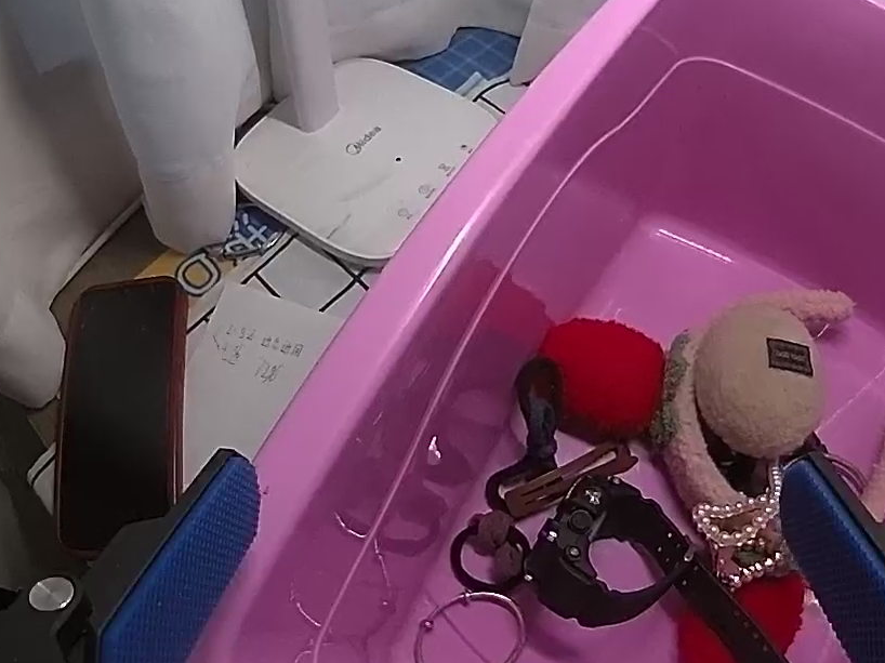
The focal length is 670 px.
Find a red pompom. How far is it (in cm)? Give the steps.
Position in the image: (613, 370)
Endpoints: (593, 439), (606, 320)
Size in pixels = sqrt((606 - 593)^2 + (439 - 320)^2) = 120 px
True size ≈ 5.8 cm
Distance = focal length * true size / size in pixels = 670 * 5.8 / 120 = 32.4 cm
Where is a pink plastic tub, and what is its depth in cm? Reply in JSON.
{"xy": [745, 126], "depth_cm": 32.8}
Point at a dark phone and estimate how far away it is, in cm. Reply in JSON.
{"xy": [120, 414], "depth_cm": 30.0}
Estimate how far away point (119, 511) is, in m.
0.273
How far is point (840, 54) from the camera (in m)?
0.274
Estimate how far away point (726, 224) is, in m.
0.383
